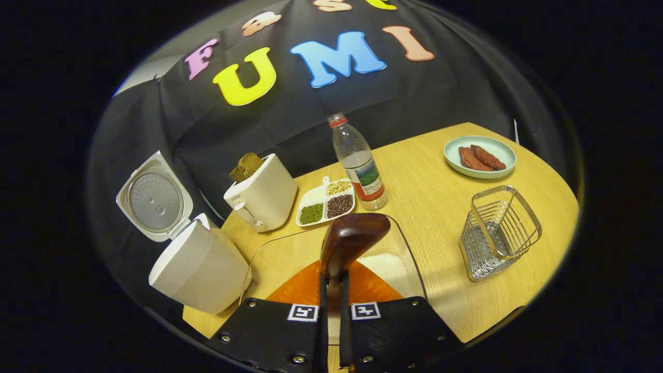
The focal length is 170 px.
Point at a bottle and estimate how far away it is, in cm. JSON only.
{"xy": [353, 153], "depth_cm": 27.5}
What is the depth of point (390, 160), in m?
0.50
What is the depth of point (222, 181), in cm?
81.3
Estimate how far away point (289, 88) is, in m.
0.57
